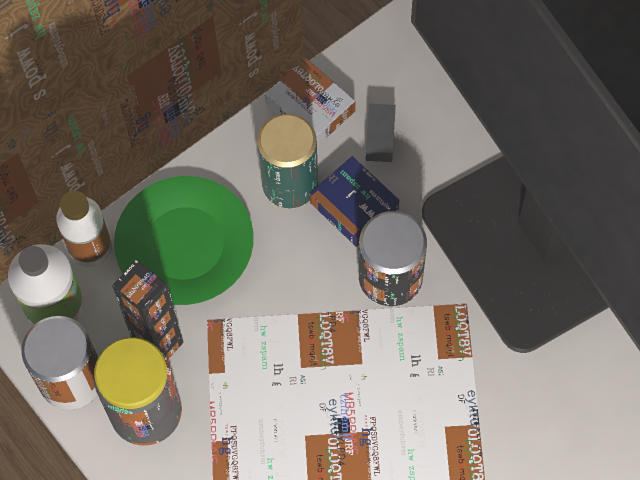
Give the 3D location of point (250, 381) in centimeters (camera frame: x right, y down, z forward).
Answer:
(-7.8, 15.9, 182.3)

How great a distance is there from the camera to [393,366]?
182.7 centimetres

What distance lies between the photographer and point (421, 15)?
1.793 meters

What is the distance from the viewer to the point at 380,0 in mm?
2956

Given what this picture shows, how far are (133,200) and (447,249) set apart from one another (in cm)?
36.9

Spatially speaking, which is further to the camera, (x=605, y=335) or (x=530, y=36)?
(x=605, y=335)

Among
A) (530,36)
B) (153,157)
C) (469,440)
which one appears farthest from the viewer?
(153,157)

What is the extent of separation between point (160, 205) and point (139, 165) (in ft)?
2.739

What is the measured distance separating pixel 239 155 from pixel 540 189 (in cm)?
39.4

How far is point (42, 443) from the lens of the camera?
2.646 m

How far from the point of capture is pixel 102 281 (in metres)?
1.872

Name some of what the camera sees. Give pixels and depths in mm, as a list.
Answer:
- box (311,99): 1925 mm
- monitor (556,165): 1637 mm

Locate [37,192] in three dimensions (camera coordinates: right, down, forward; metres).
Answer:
(-0.443, -0.074, 2.547)

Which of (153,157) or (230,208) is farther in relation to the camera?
(153,157)

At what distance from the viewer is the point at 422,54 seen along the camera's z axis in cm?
198.0

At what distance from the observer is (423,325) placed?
184.6cm

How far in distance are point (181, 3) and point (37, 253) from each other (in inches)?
30.00

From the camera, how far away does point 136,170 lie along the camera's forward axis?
107.38 inches
